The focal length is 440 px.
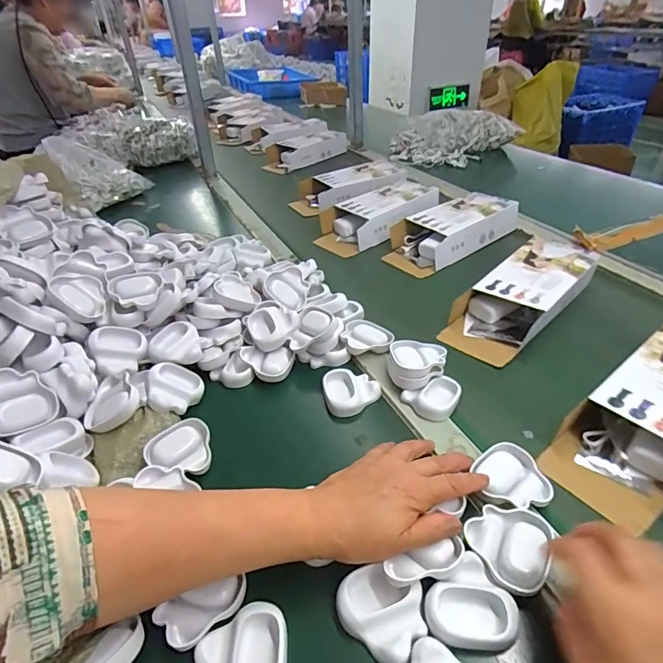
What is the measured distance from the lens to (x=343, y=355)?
0.54 meters

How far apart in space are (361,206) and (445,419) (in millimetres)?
471

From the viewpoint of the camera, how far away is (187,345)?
1.711 feet

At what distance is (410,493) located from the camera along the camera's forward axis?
339mm

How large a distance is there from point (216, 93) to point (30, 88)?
82.8 cm

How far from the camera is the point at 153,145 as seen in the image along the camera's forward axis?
114.5cm

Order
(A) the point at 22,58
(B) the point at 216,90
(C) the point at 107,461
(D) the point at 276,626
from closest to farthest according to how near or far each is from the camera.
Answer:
(D) the point at 276,626, (C) the point at 107,461, (A) the point at 22,58, (B) the point at 216,90

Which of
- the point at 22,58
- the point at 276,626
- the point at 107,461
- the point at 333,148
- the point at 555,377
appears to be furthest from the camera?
the point at 22,58

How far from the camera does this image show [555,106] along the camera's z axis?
2376mm

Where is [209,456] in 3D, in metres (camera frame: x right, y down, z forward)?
(-0.119, 0.122, 0.430)

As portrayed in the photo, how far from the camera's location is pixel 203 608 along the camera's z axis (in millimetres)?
324

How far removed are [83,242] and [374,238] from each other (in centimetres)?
45.0

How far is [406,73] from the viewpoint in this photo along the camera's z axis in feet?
7.86

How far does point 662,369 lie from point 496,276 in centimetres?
21.8

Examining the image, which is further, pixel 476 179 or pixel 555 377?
pixel 476 179

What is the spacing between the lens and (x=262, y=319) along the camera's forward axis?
22.23 inches

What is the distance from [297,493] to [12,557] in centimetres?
17.8

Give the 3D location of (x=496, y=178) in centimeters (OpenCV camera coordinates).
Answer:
(41.2, -38.2, 109.8)

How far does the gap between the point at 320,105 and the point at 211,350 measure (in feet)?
4.99

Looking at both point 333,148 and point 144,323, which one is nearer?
point 144,323

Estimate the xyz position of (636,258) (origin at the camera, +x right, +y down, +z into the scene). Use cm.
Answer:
(47.6, -11.3, 68.6)

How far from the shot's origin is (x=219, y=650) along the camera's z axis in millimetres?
304

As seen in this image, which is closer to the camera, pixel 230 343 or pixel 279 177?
pixel 230 343
